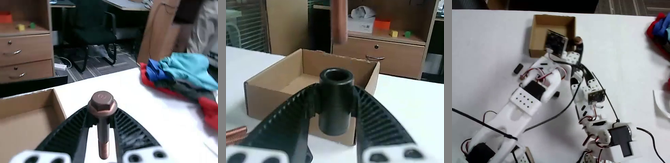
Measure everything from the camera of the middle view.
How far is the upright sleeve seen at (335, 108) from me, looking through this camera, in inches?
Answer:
4.8 in
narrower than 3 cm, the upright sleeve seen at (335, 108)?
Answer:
yes
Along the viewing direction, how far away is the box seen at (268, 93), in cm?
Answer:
26.0 cm
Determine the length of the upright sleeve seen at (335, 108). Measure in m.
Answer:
0.042 m
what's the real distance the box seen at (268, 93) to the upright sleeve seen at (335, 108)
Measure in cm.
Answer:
16.4 cm
